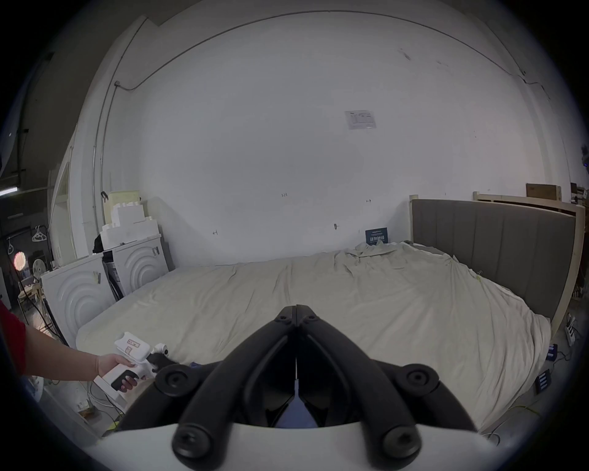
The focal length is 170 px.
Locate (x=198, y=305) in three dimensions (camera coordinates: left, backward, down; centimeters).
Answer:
(43.8, -67.3, 31.9)

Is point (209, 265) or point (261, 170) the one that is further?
point (209, 265)

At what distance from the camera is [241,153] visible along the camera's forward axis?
123.7 centimetres

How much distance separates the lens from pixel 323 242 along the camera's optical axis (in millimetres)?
1284

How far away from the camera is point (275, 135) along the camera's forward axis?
46.56 inches

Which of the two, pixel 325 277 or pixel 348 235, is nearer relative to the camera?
pixel 325 277

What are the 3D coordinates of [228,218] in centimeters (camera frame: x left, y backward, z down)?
(53.7, -134.6, -14.0)

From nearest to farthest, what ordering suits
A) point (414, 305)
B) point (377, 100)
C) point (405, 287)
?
point (414, 305)
point (405, 287)
point (377, 100)

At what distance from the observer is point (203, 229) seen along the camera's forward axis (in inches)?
54.93

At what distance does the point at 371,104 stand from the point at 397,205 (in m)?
0.842

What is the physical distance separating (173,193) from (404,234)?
2061mm

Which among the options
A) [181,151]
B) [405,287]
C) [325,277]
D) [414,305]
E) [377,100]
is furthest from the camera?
[181,151]

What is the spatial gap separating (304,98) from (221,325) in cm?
154.5

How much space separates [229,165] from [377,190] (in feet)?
3.826

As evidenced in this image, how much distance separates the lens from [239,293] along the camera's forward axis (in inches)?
30.47

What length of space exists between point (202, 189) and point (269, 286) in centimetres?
106.5

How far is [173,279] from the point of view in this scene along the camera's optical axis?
1.045 meters

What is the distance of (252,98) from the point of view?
44.60 inches

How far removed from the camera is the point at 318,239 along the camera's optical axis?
50.61 inches

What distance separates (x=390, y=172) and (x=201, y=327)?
146.8 centimetres

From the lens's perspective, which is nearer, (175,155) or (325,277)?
(325,277)

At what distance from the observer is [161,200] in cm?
141.0

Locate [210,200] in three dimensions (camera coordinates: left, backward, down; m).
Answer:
(0.706, -1.340, -0.294)
